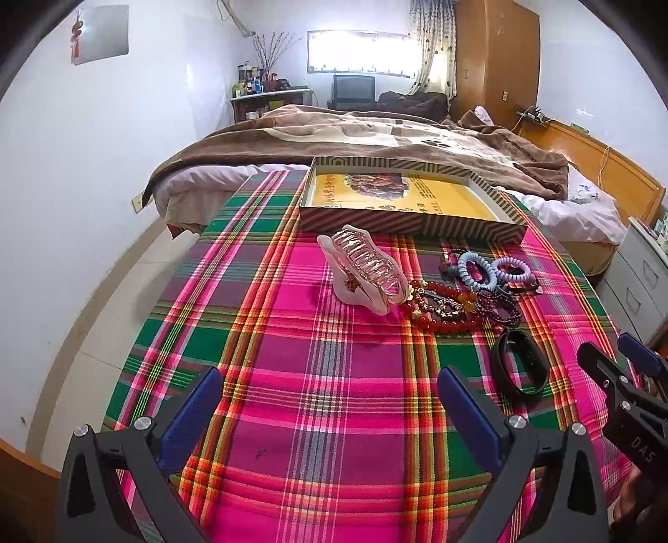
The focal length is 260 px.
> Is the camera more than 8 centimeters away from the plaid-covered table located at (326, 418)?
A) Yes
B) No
A
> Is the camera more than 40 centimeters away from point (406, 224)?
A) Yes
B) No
B
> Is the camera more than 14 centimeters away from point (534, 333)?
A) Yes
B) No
A
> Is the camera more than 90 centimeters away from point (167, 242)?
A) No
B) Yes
B
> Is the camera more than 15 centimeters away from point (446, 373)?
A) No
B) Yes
A
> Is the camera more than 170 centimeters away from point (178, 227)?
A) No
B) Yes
A
